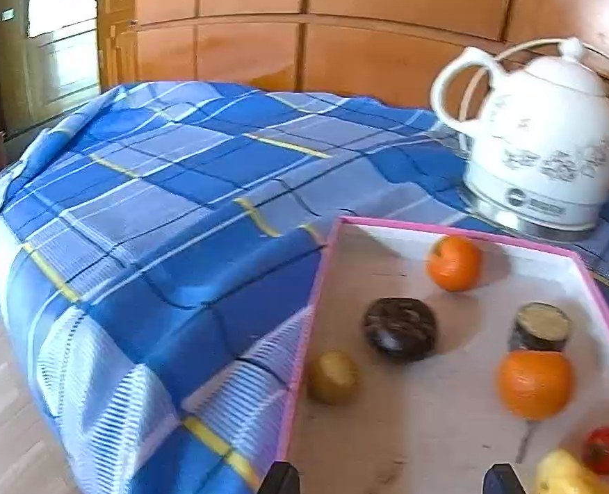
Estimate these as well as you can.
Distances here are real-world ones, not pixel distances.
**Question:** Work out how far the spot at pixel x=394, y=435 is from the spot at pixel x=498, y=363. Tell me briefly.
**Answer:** roughly 84 millimetres

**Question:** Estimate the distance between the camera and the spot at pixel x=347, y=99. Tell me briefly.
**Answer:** That's 706 millimetres.

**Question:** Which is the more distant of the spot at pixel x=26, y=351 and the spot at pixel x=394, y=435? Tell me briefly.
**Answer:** That's the spot at pixel x=26, y=351.

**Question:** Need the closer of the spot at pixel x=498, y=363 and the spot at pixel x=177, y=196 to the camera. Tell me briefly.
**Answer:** The closer one is the spot at pixel x=498, y=363.

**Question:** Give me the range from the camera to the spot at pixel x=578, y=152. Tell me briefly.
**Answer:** Roughly 312 millimetres.

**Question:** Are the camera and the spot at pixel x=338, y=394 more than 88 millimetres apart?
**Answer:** yep

